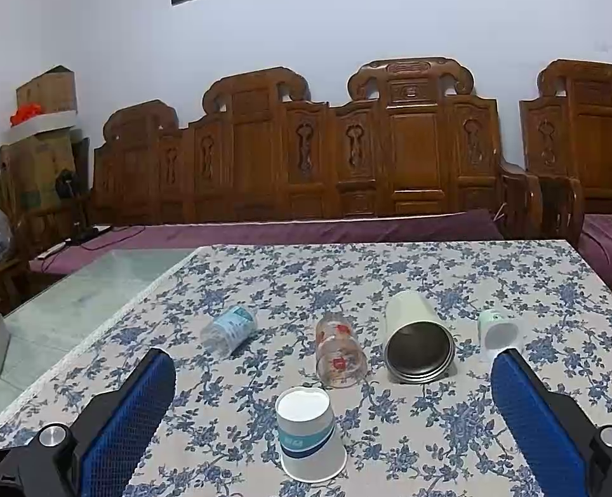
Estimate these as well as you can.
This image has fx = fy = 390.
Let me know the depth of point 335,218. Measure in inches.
Looks like 64.7 in.
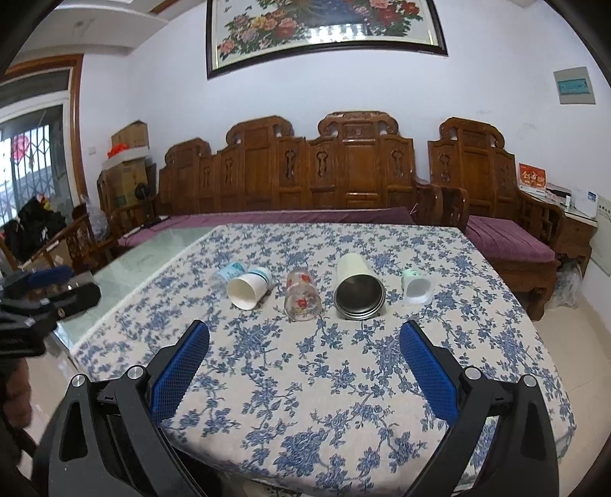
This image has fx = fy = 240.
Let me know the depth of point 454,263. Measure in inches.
Looks like 21.3 in.
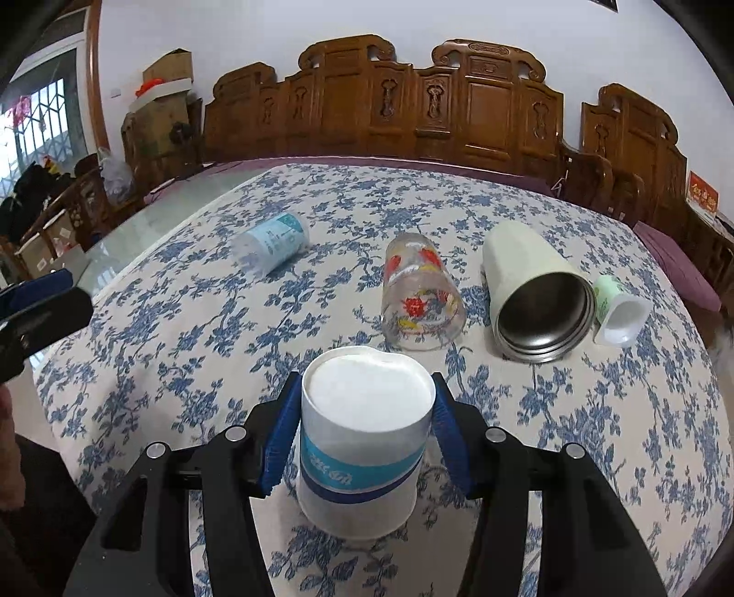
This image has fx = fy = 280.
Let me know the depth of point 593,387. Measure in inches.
Looks like 7.3 in.
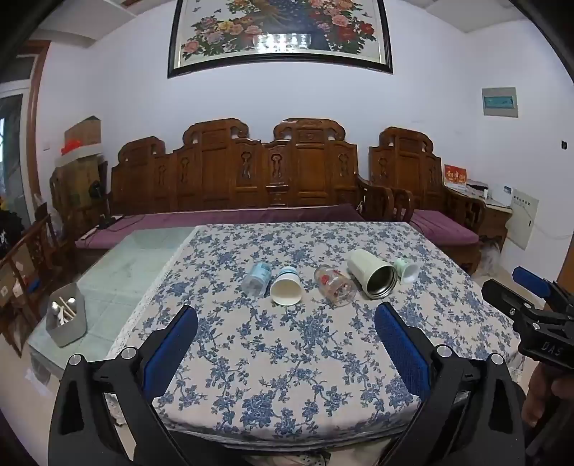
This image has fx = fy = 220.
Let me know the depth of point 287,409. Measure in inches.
Looks like 10.4 in.
